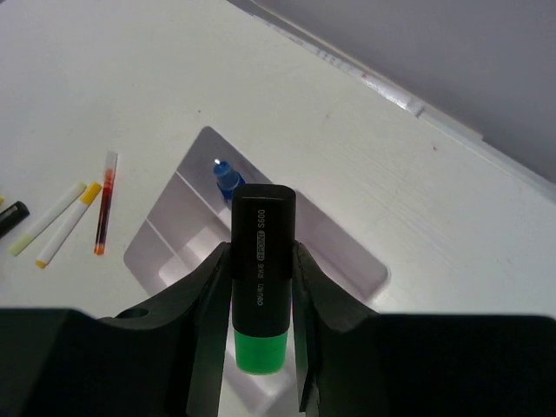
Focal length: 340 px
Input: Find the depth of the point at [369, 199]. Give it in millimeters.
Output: 382 mm.
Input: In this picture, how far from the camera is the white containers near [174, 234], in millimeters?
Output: 359 mm.
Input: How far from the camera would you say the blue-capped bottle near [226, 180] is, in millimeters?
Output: 276 mm.
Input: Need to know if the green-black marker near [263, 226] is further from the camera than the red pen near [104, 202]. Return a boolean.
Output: False
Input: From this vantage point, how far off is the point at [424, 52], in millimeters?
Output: 375 mm.
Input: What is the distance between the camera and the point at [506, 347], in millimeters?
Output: 32 mm.
